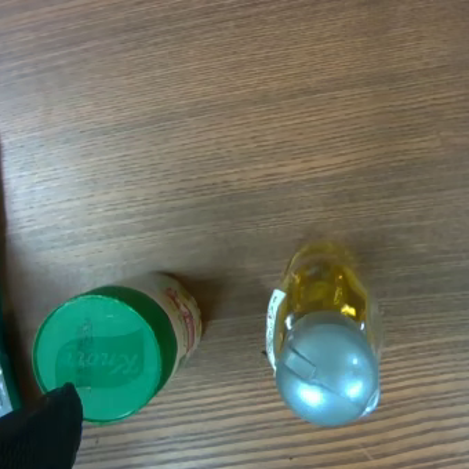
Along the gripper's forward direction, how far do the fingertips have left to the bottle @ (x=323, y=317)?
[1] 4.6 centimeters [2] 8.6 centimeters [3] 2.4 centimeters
1

